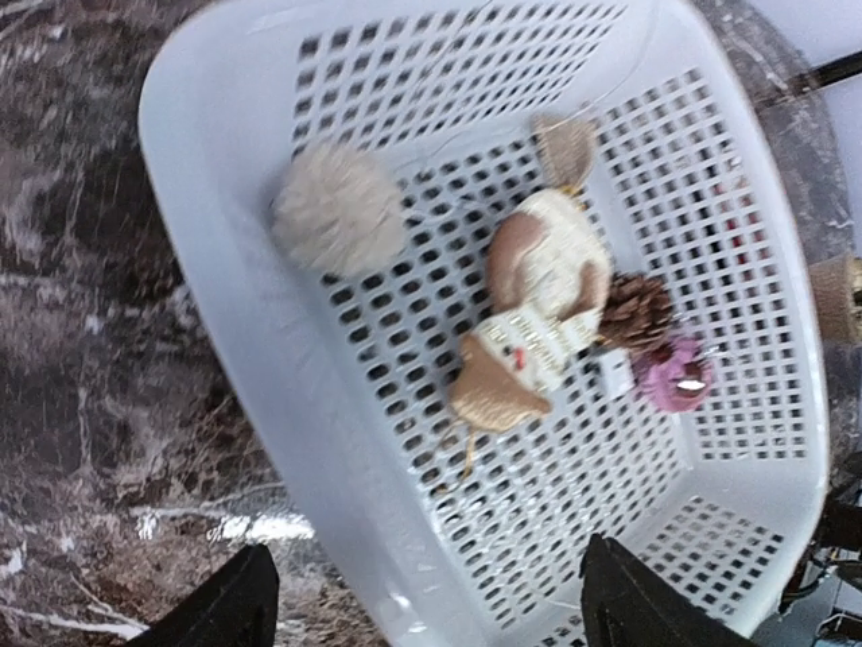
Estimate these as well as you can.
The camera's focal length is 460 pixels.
Coming at the pine cone from the side nearest the gripper: is that from the right or left in the image? Answer: left
If y increases upward from the bottom of the image, is the y of the fluffy ball minus the y of the pine cone negative or positive? Answer: positive
Which side of the fluffy ball, left or right in the camera view, faces away from the pine cone? Answer: left
